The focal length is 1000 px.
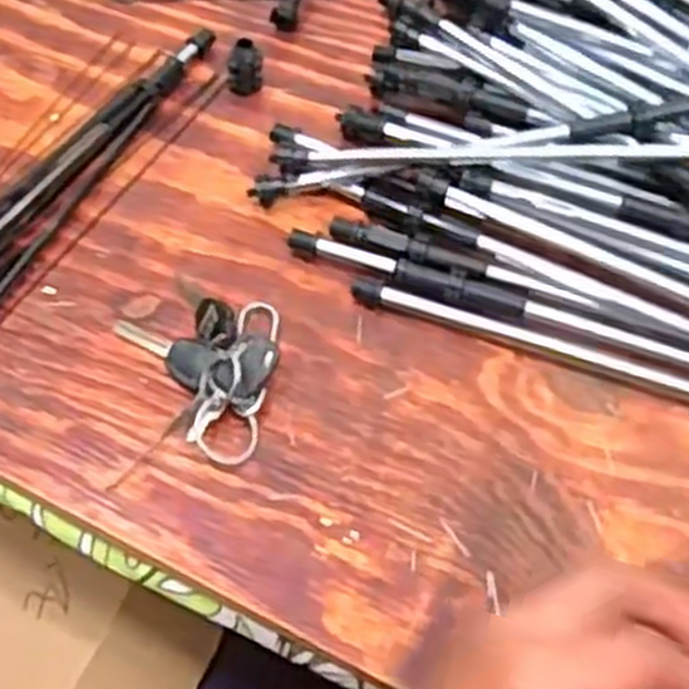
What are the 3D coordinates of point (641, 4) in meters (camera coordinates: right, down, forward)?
(0.186, -0.213, 0.627)

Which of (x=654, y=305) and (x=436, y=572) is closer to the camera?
(x=436, y=572)

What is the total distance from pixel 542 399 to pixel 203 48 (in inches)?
12.75

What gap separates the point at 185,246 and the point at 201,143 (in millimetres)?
82

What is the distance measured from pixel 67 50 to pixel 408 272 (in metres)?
0.303

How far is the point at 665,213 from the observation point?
1.885ft

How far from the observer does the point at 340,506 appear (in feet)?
1.664

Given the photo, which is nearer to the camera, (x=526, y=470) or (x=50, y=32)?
(x=526, y=470)

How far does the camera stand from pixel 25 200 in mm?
583

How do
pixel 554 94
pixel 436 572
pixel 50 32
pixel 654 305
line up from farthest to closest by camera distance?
pixel 50 32 → pixel 554 94 → pixel 654 305 → pixel 436 572

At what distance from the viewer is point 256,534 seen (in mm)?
497

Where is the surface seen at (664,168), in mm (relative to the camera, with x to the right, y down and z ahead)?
(178, -100, 576)

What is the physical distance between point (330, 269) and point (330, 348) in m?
0.049

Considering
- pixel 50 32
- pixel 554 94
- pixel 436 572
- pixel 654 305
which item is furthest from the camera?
pixel 50 32

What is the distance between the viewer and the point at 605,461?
52.4 centimetres

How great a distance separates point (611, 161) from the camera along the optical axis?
1.908 feet

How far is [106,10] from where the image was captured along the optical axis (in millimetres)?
686

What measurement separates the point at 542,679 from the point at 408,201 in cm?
28.1

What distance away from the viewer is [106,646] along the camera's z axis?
27.10 inches

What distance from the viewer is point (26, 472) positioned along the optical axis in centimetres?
50.8

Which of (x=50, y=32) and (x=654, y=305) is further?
(x=50, y=32)

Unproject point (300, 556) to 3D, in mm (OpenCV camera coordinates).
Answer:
(-22, 99, 493)

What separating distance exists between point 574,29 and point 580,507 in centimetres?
29.6
